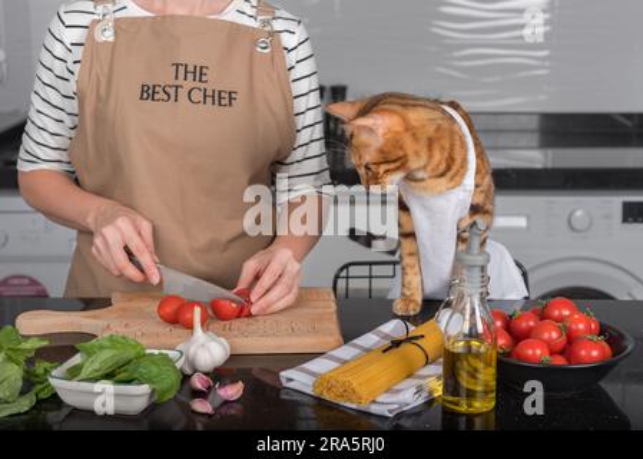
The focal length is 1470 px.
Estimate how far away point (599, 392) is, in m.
1.793
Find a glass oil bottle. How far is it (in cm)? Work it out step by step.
Pixel: (469, 334)
Edge pixels: (467, 412), (476, 221)
Span in the image = sqrt((476 - 467)**2 + (412 - 221)**2) = 191 px
Physical span ~ 21.9 cm
Depth = focal length * physical span / span in the image = 1470 * 21.9 / 191 = 168.5 cm
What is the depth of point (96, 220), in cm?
212.7
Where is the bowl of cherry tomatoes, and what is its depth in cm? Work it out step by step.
Pixel: (557, 346)
Edge pixels: (497, 344), (632, 349)
Span in the image = sqrt((632 - 497)**2 + (349 - 344)**2) = 135 px
Physical span ~ 16.1 cm
Depth = focal length * physical span / span in the image = 1470 * 16.1 / 135 = 175.3 cm
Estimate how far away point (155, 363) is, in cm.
171.7
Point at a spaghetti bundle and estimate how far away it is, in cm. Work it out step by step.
Pixel: (381, 367)
Edge pixels: (321, 396), (441, 336)
Span in the image = sqrt((441 - 321)**2 + (396 - 336)**2) = 134 px
Physical span ~ 16.1 cm
Depth = focal length * physical span / span in the image = 1470 * 16.1 / 134 = 176.6 cm
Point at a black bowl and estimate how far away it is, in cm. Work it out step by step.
Pixel: (567, 372)
Edge pixels: (499, 380), (633, 347)
Span in the image = sqrt((633 - 499)**2 + (380 - 347)**2) = 138 px
Physical span ~ 16.3 cm
Depth = focal length * physical span / span in the image = 1470 * 16.3 / 138 = 173.6 cm
